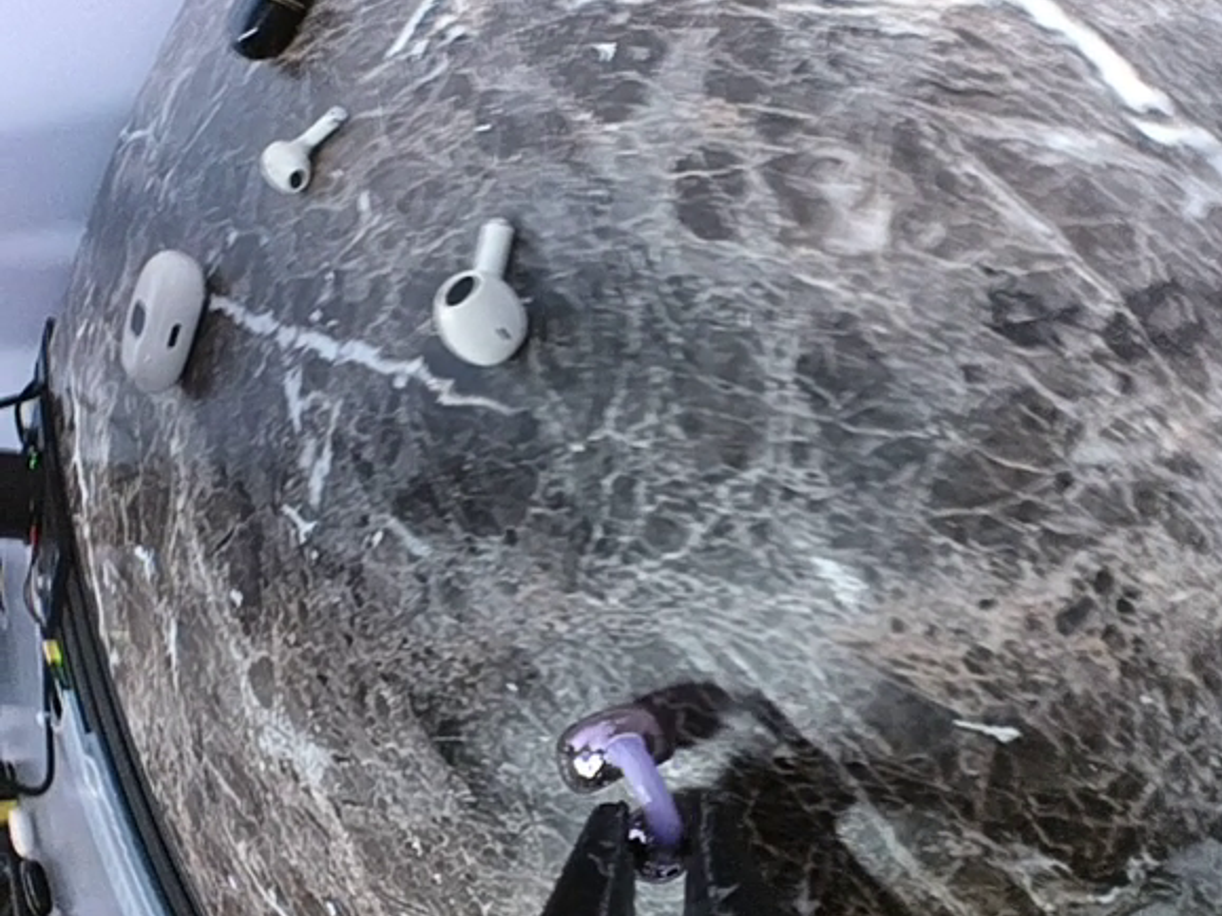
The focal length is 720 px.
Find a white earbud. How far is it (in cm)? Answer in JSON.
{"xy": [475, 311], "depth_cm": 12.4}
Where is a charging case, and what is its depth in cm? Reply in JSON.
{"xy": [165, 307], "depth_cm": 21.6}
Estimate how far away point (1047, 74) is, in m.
0.086
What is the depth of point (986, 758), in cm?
8.3
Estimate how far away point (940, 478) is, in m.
0.092
